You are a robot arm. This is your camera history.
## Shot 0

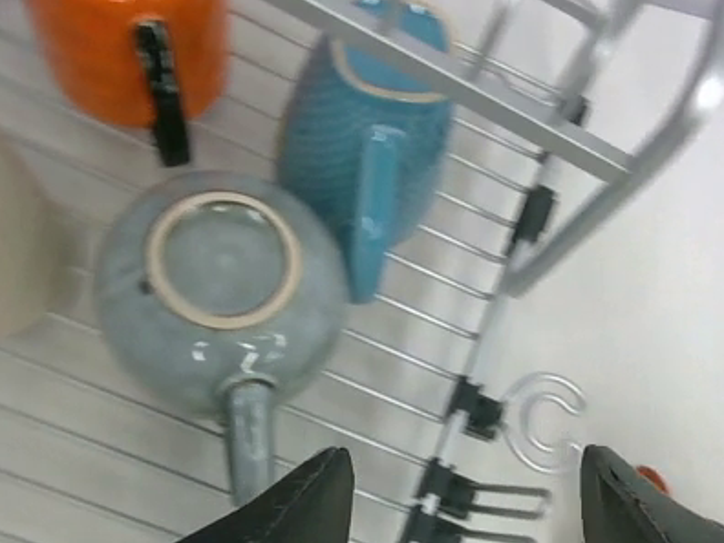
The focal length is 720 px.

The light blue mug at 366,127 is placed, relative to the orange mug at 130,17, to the right in this shot.
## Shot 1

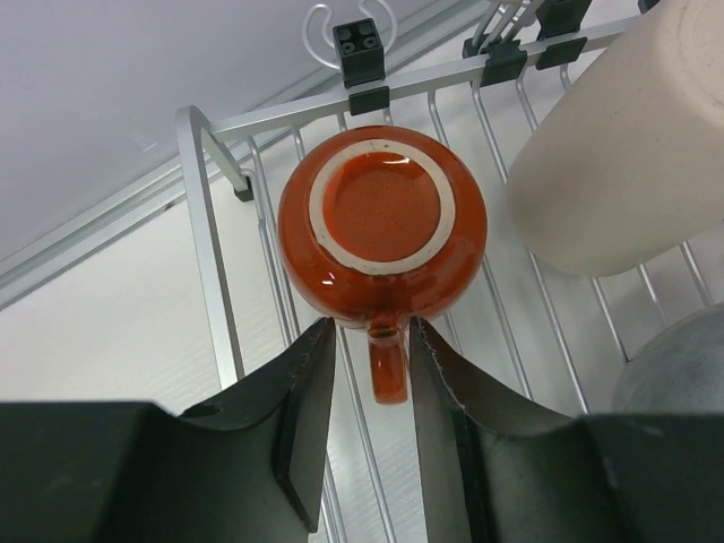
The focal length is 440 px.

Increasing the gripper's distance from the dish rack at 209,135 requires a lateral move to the right.
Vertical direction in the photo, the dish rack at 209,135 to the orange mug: down.
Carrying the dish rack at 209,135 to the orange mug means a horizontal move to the right in the frame.
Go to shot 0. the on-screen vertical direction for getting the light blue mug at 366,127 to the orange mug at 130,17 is up
